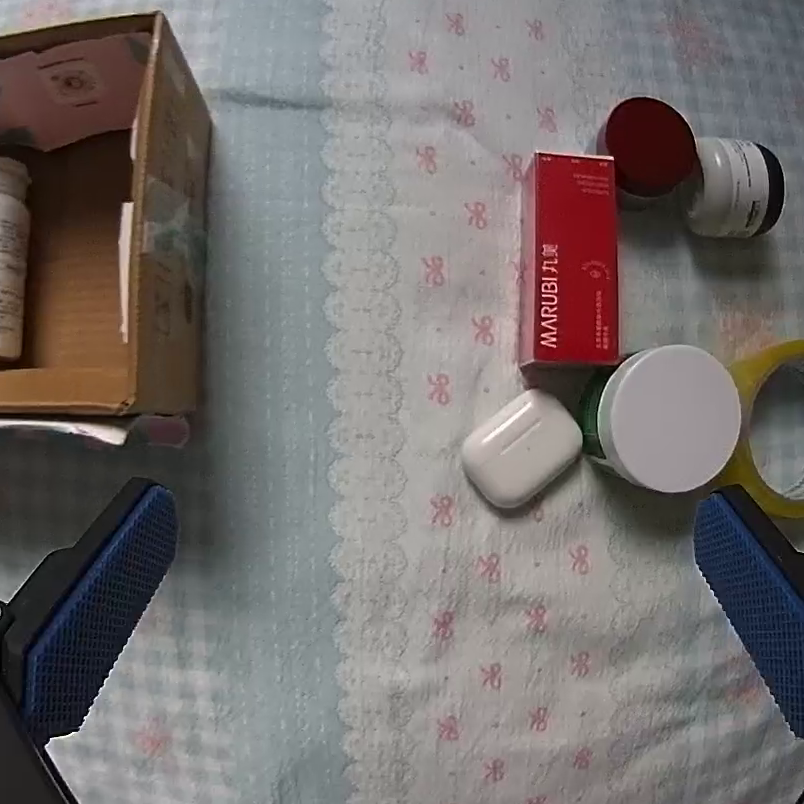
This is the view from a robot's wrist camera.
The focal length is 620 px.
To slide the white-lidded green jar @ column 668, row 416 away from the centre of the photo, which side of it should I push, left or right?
Left
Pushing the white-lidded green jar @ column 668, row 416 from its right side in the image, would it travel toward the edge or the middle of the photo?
The middle
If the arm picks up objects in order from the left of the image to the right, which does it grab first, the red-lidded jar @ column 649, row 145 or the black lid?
The red-lidded jar
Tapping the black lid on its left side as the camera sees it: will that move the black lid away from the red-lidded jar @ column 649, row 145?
Yes
